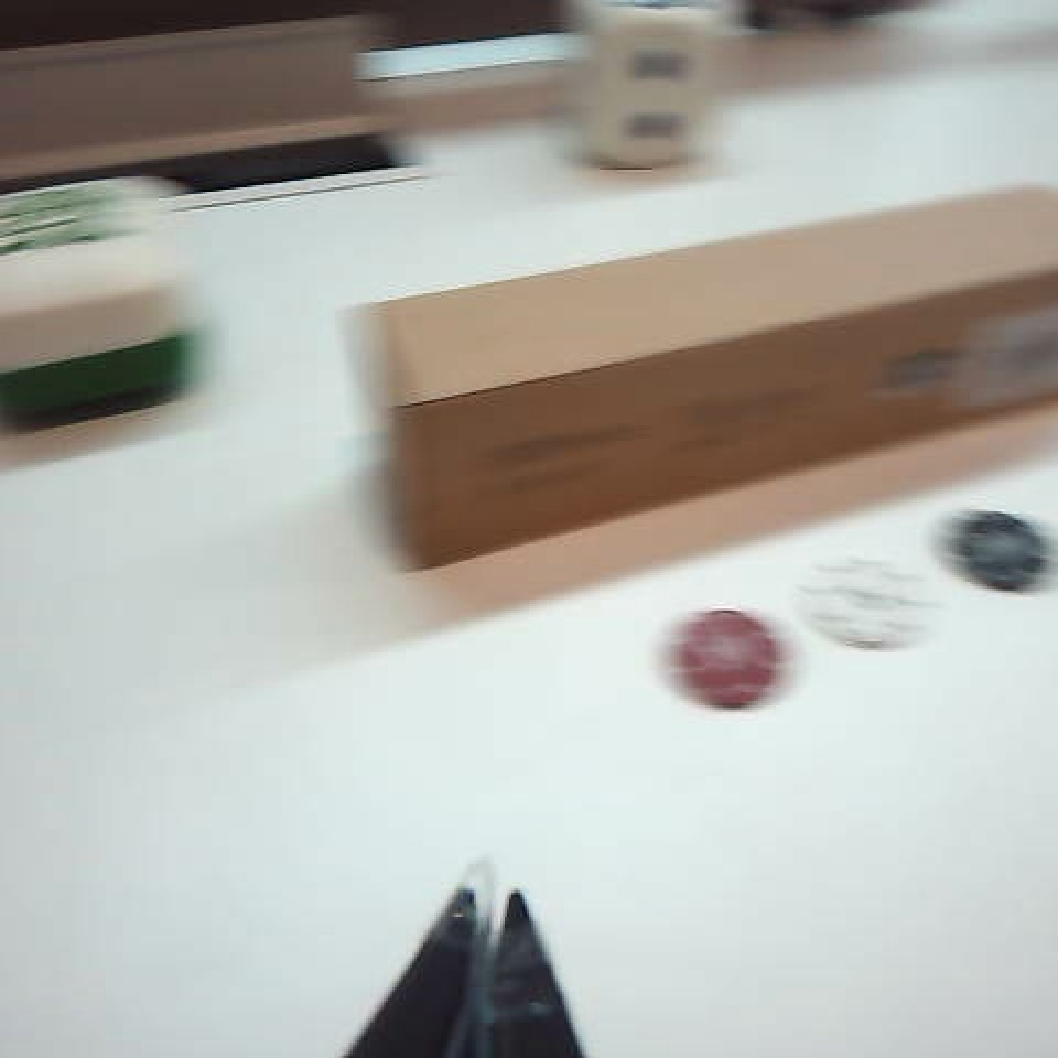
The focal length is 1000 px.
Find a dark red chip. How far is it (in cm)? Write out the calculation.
Location: (728, 651)
Edges: (675, 659), (779, 659)
Span in pixels = 779 - 675 = 104 px
Real span ~ 3.3 cm
Distance = focal length * real span / span in pixels = 1000 * 3.3 / 104 = 31.7 cm
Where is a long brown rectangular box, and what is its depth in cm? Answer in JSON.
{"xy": [571, 397], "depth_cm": 32.2}
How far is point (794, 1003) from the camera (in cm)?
24.2
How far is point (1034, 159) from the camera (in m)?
0.593
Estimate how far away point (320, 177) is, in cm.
57.1
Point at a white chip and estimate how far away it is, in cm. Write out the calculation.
Location: (865, 605)
Edges: (803, 603), (933, 603)
Span in pixels = 933 - 803 = 130 px
Real span ~ 4.3 cm
Distance = focal length * real span / span in pixels = 1000 * 4.3 / 130 = 33.1 cm
